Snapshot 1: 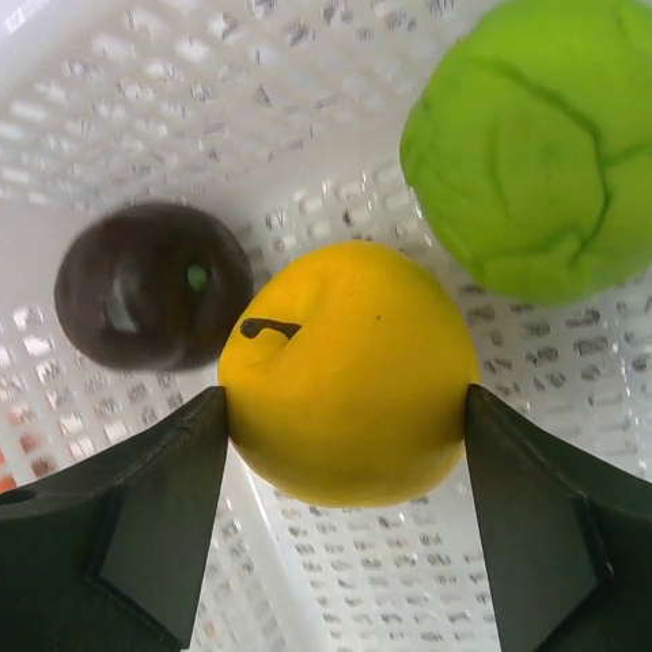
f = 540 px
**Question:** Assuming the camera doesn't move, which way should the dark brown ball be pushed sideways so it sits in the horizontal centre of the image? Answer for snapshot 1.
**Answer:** right

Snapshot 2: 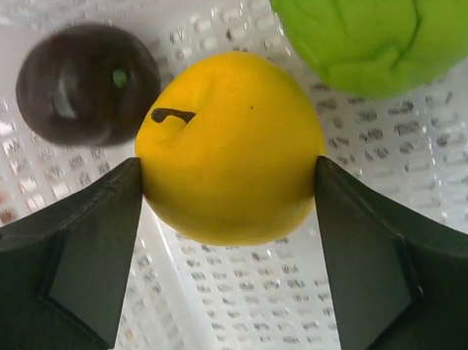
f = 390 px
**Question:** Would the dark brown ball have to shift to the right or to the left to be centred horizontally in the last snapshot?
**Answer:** right

